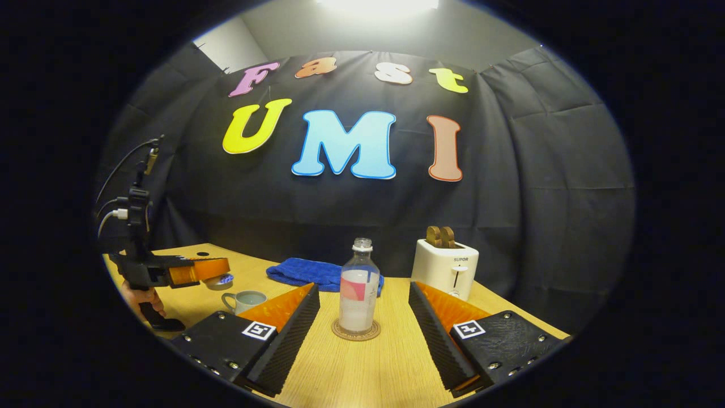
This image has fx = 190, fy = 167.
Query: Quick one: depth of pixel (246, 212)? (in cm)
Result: About 58.1cm from the camera.
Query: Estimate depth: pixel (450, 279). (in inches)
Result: It's 13.5in away.
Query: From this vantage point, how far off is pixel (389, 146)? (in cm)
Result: About 57.7cm from the camera.
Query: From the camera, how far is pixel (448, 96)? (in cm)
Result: Somewhere near 59.5cm.
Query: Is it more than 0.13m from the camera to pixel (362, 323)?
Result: yes
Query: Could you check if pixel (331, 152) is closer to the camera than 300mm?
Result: no
